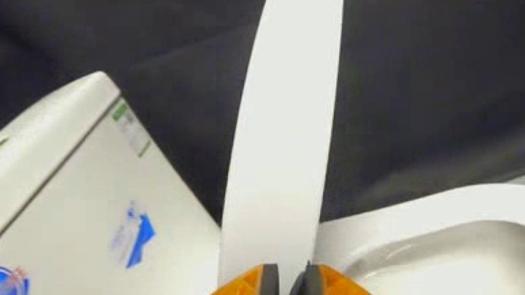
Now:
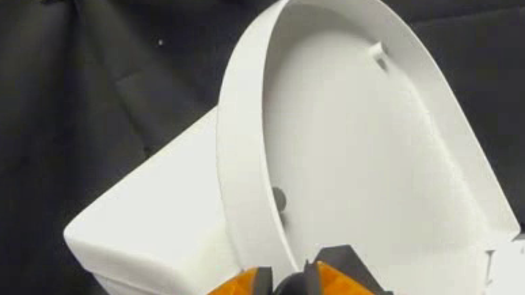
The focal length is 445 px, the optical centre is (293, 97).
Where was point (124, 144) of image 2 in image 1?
out of view
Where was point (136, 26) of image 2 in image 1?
out of view
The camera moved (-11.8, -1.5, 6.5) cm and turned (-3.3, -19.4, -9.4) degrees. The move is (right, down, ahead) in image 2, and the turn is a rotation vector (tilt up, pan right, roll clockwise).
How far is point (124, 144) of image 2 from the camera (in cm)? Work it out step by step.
Match in image 1: out of view, so can't triangulate
Estimated depth ≈ 110.7 cm
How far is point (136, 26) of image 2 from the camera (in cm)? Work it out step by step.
Match in image 1: out of view, so can't triangulate
Estimated depth ≈ 100.3 cm
